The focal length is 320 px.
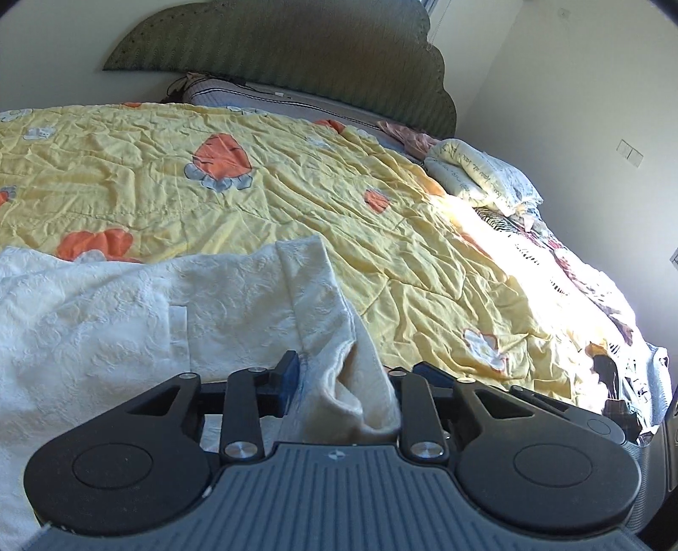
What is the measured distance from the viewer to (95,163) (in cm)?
29.7

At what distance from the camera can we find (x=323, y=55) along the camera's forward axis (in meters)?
1.209

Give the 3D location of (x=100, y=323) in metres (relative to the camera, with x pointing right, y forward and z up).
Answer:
(-0.125, 0.134, -0.021)

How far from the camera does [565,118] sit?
4.346 ft

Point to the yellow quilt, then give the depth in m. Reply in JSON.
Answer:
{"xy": [296, 178], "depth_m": 0.452}

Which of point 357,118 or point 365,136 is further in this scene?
point 357,118

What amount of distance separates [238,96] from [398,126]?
807 millimetres

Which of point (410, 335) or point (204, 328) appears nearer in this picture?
point (204, 328)

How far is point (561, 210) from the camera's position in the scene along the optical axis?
4.769ft

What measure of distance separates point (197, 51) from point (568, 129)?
1.996m

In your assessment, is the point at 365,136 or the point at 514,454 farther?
the point at 365,136

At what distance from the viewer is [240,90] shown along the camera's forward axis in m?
0.952

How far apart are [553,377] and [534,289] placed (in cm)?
28.8

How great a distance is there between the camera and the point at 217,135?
19.16 inches

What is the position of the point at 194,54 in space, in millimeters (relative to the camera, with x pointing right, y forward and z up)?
(-580, 950, 947)

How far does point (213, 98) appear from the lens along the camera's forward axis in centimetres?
79.6

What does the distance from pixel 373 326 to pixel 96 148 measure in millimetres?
441

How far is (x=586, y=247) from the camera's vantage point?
1336mm
